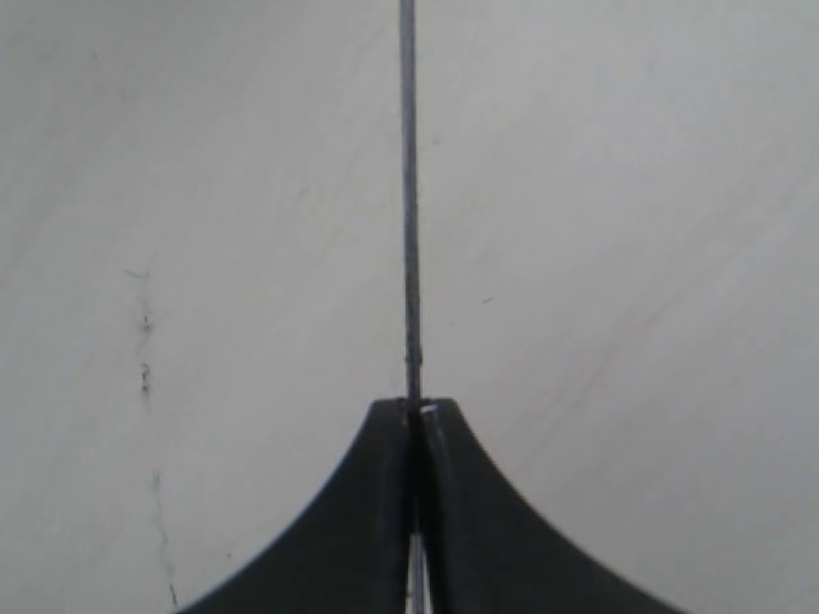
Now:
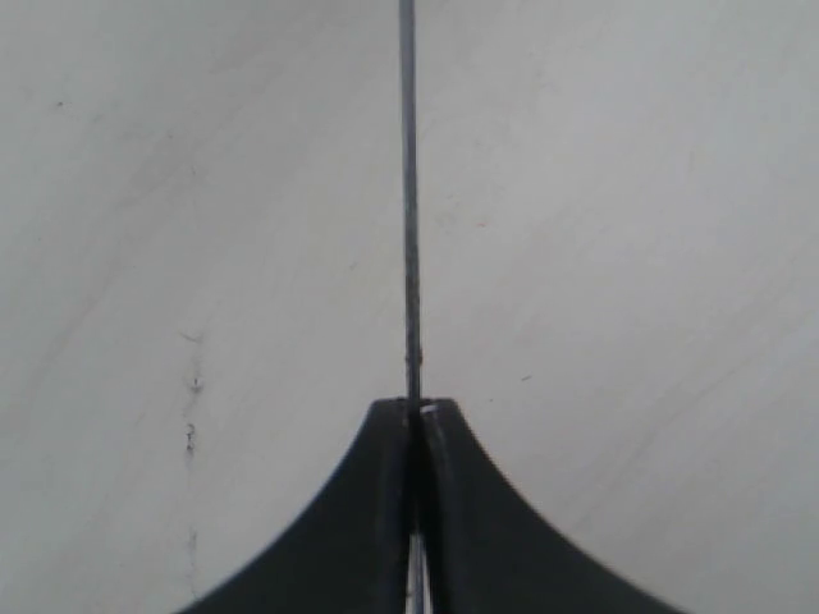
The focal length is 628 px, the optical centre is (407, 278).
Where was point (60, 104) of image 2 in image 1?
out of view
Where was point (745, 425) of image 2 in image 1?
[708, 334]
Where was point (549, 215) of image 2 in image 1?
[504, 126]
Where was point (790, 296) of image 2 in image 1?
[753, 199]
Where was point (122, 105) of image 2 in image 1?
[37, 24]
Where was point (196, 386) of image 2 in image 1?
[146, 325]
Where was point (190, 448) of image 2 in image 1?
[145, 388]
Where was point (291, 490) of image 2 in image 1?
[253, 425]
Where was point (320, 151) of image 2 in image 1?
[257, 66]
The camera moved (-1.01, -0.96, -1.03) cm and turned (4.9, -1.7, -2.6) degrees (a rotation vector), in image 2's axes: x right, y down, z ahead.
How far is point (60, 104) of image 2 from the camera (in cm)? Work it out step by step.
In image 1: out of view, so can't triangulate
Depth ≈ 25.8 cm
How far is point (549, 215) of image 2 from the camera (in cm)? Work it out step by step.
In image 1: (504, 126)
Lens distortion: small
Corrected for the turn = (504, 126) rotated by (-4.9, 1.7, 2.6) degrees = (527, 186)
Shift in y = 186 - 215 = -29 px
Pixels from centre = 186 - 278 = -92 px
Depth = (focal length · move down - pixels from centre · move ahead) / shift = (628 · (-0.96) - (-92) · (-1.03)) / (-29) = (-602.88 - 94.76) / (-29) = -697.64 / (-29) = 24.1 cm
